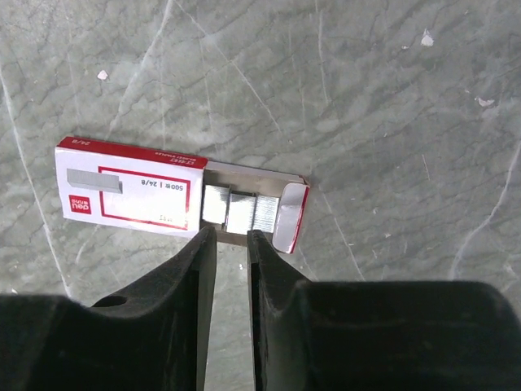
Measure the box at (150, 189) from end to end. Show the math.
True size ≈ 11.5 cm
Opposite edges: (57, 175), (302, 214)
Size in the image = sqrt((302 - 57)^2 + (214 - 175)^2) = 248 px
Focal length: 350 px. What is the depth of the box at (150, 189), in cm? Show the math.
Distance = focal length * true size / size in the image = 350 * 11.5 / 248 = 16.2 cm
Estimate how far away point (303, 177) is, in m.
0.16
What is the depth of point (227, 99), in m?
0.15
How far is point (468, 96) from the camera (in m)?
0.14
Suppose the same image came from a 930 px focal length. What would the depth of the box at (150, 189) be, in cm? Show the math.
Distance = focal length * true size / size in the image = 930 * 11.5 / 248 = 43.1 cm
